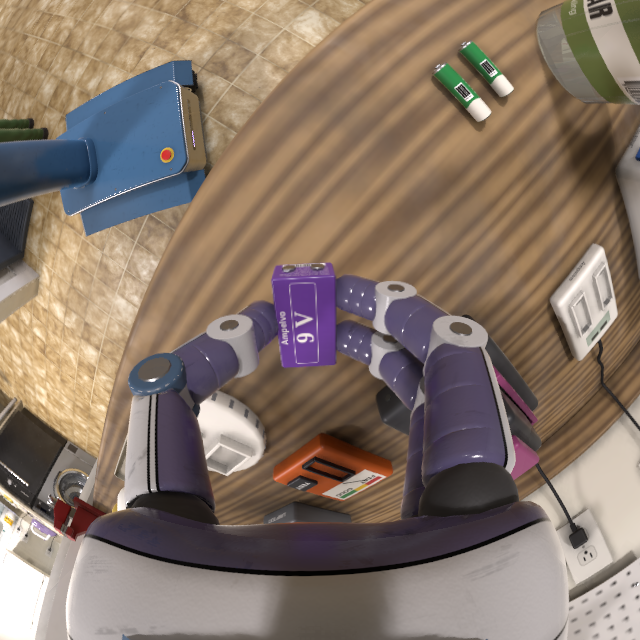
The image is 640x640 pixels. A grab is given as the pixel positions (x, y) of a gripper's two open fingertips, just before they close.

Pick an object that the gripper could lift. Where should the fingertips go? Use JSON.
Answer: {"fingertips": [[445, 106], [471, 80]]}

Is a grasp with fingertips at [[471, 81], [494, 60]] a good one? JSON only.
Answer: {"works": true}

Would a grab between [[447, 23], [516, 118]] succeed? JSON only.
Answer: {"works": true}

